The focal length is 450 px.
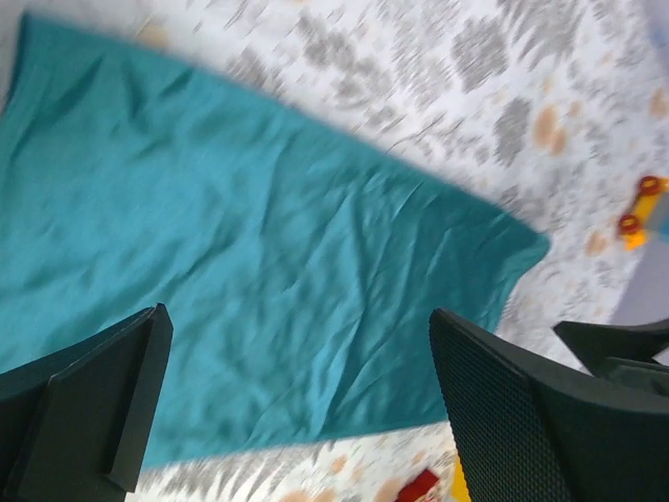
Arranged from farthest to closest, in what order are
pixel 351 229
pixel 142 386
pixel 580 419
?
pixel 351 229 > pixel 142 386 > pixel 580 419

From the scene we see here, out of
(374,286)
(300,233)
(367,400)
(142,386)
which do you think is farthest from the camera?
(367,400)

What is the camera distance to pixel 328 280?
0.32 m

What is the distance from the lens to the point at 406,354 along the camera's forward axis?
0.42 meters

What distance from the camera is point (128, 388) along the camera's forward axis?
11.0 cm

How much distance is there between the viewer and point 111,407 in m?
0.10

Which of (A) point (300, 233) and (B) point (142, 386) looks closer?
(B) point (142, 386)

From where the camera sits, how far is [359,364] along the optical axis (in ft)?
1.22

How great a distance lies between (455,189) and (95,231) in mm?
282

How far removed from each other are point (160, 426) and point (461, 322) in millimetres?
214

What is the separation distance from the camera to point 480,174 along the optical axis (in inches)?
15.93

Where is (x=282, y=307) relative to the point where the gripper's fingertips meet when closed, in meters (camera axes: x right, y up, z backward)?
(-0.022, -0.018, -0.151)

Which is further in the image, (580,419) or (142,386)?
(142,386)

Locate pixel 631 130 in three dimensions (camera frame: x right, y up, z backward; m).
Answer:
(0.384, 0.156, -0.606)

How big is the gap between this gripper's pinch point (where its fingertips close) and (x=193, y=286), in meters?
0.12

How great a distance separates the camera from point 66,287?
0.20 metres

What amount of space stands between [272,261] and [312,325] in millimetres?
67

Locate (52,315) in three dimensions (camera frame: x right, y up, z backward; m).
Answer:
(-0.134, -0.031, -0.203)

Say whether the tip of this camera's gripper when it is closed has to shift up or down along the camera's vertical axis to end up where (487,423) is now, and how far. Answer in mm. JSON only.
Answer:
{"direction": "down", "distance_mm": 18}

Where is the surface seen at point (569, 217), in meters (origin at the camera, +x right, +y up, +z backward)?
(0.282, 0.041, -0.561)

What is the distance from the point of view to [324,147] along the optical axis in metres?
0.28

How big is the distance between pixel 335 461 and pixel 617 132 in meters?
0.51

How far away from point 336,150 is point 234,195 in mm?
76

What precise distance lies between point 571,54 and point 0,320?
0.50 meters

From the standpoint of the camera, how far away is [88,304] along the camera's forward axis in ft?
0.70

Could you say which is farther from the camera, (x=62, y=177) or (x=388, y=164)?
(x=388, y=164)

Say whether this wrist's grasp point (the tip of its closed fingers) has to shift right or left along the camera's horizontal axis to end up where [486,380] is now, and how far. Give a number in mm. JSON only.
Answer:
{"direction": "right", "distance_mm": 47}
